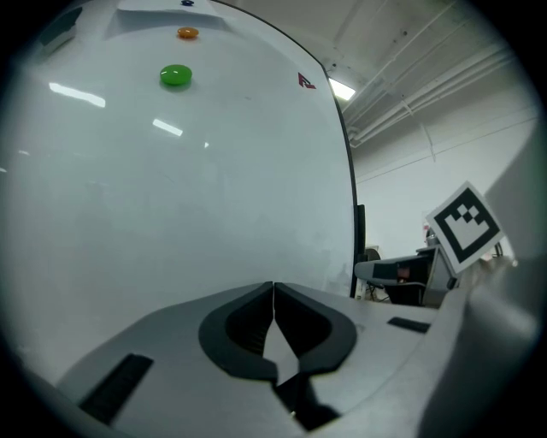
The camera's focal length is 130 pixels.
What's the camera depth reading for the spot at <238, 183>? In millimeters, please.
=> 106
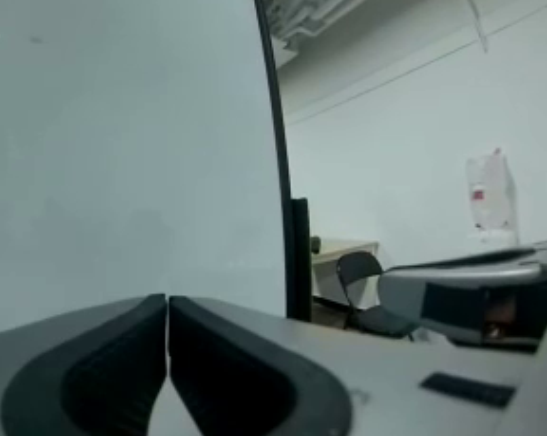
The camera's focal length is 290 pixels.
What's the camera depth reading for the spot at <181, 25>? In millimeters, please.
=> 196
